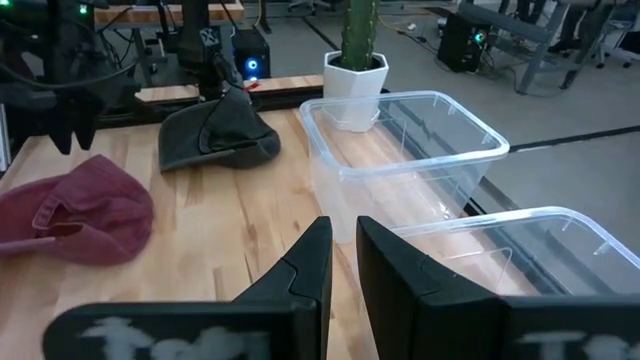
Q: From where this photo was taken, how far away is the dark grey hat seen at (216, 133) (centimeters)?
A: 63.6 centimeters.
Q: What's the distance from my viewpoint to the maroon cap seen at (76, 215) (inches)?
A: 18.3 inches.
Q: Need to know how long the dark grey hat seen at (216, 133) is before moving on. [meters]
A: 0.207 meters.
